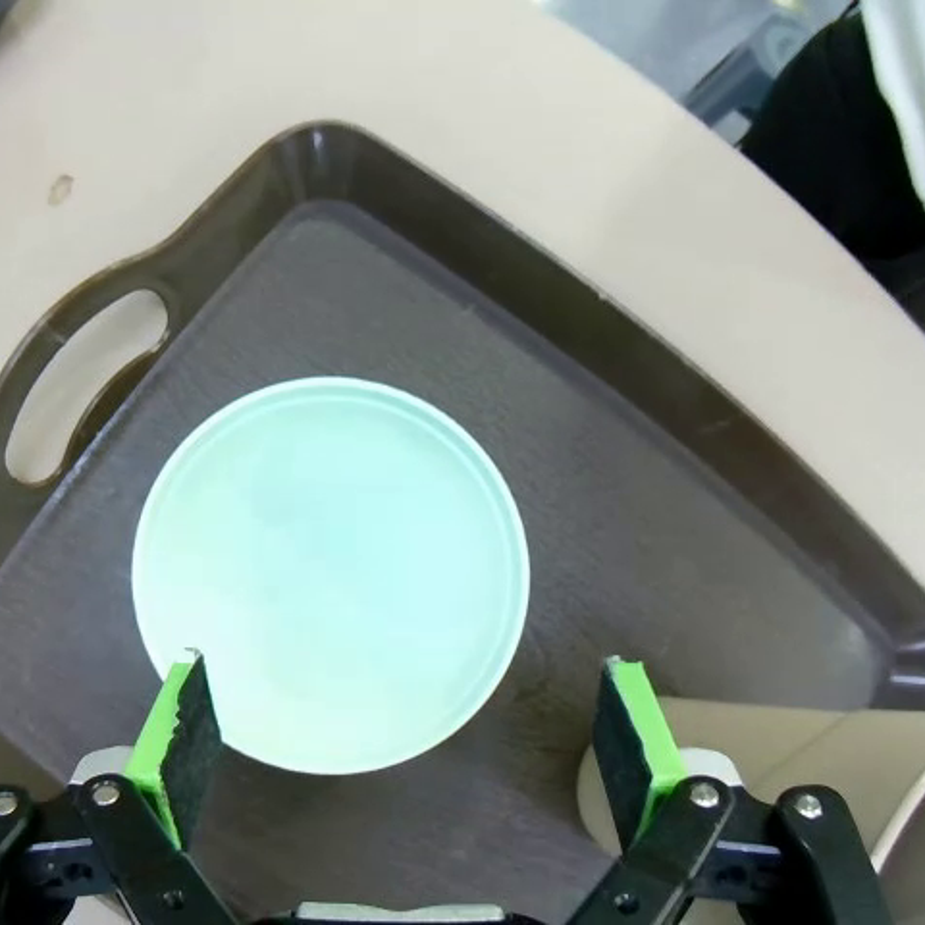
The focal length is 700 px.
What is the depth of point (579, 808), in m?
0.242
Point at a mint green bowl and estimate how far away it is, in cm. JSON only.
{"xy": [330, 540], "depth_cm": 20.1}
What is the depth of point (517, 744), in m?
0.242
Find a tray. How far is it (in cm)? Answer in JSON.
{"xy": [688, 550], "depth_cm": 26.4}
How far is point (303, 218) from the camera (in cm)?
26.4
